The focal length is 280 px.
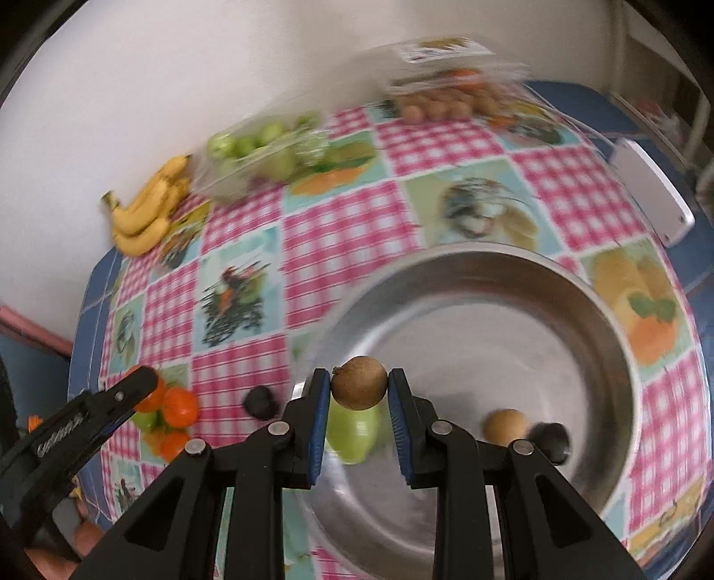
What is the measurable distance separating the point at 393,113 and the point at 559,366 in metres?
0.34

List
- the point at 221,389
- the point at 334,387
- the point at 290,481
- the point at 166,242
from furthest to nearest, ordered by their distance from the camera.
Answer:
the point at 166,242 > the point at 221,389 > the point at 334,387 > the point at 290,481

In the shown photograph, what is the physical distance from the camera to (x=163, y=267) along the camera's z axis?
0.32 m

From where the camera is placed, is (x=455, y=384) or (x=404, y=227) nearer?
(x=455, y=384)

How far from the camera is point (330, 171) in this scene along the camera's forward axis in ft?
0.91

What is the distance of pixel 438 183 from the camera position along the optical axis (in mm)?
227

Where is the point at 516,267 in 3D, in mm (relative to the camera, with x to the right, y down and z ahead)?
(105, -26, 155)

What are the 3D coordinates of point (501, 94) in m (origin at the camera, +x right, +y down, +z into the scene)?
(0.188, -0.273, 0.236)

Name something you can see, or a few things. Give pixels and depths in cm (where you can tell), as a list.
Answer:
- dark fruit [551,440]: 11.6 cm
- small brown fruit [359,383]: 11.6 cm
- green fruit [350,435]: 14.5 cm
- steel bowl [594,339]

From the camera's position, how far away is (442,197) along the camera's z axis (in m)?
0.22

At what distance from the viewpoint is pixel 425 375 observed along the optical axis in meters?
0.17

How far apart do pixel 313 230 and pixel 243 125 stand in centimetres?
22.2

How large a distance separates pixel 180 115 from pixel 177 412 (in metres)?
0.41

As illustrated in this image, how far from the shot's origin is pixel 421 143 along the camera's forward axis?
0.25 m

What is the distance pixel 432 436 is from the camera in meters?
0.07

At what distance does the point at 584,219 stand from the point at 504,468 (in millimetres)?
231

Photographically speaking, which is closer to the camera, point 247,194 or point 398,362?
point 398,362

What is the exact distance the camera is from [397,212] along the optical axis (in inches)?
9.02
